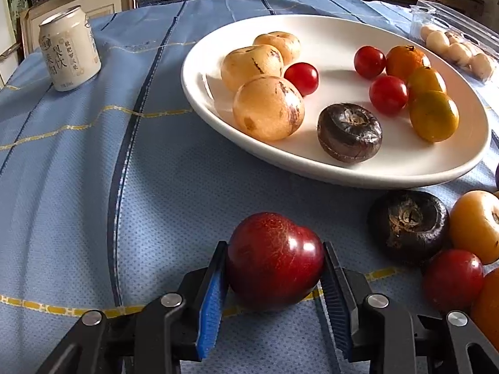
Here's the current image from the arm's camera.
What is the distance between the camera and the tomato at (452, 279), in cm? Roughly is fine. 10cm
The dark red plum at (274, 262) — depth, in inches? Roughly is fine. 4in
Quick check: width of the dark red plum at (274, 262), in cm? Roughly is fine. 4cm
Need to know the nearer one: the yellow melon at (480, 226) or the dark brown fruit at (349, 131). the yellow melon
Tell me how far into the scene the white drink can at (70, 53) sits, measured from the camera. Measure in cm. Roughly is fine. 20cm
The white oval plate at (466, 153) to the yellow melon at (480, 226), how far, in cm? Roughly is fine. 7cm
